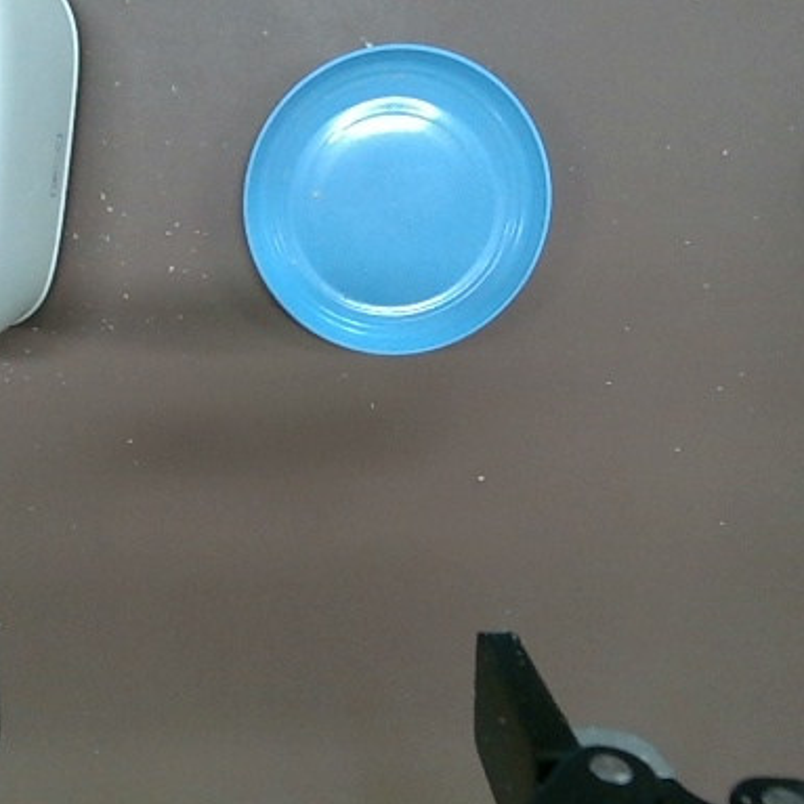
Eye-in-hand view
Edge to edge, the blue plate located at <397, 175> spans 20cm.
